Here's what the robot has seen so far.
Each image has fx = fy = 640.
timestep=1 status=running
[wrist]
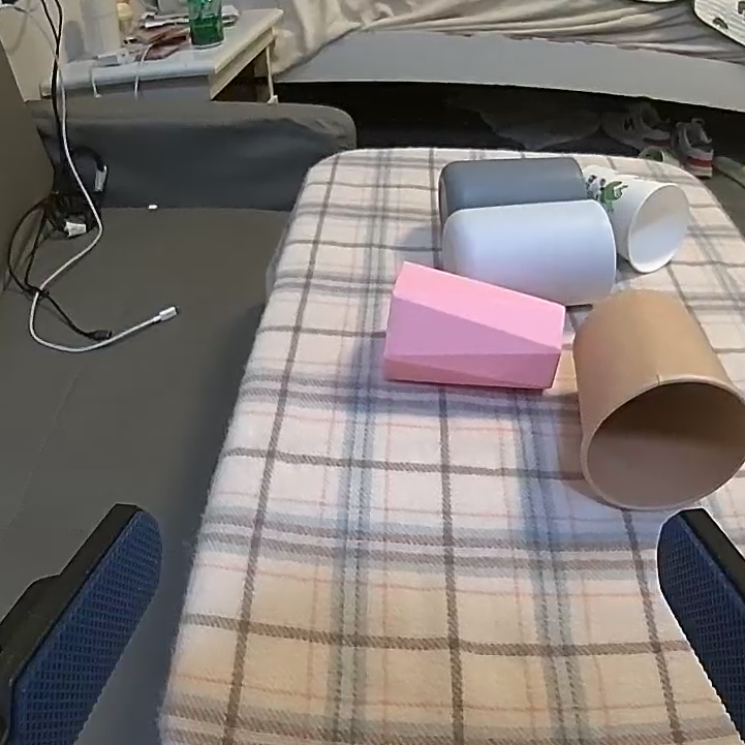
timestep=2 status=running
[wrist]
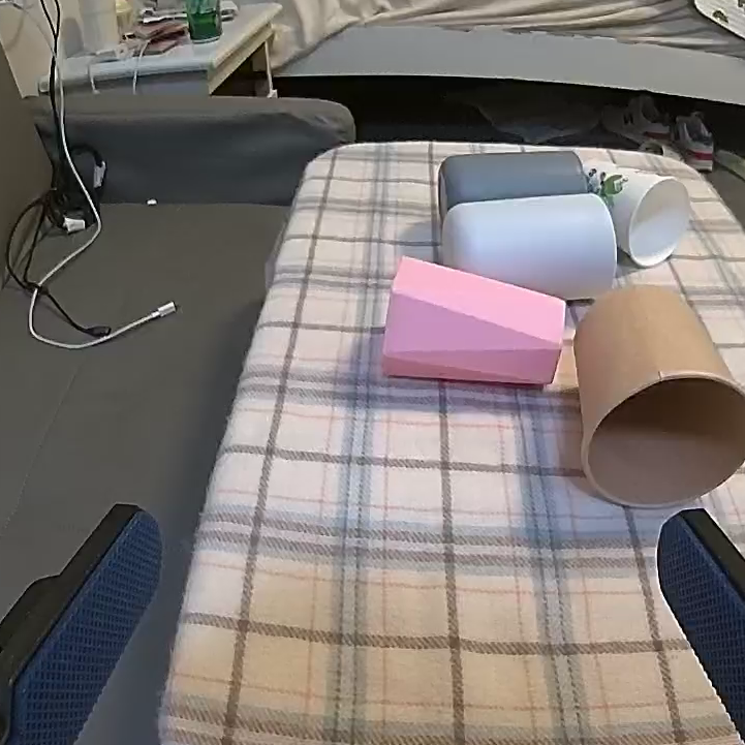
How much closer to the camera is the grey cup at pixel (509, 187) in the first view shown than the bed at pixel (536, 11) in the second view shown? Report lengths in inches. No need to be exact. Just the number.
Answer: 39
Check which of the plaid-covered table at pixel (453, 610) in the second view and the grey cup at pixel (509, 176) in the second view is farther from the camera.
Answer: grey cup
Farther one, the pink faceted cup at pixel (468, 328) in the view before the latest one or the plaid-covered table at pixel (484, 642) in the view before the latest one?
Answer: pink faceted cup
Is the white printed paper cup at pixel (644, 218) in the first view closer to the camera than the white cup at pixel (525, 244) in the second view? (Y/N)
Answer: N
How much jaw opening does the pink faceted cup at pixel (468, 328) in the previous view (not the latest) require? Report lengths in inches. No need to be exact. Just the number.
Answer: 2
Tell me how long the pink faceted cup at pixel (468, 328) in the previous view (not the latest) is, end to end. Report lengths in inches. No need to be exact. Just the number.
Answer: 4
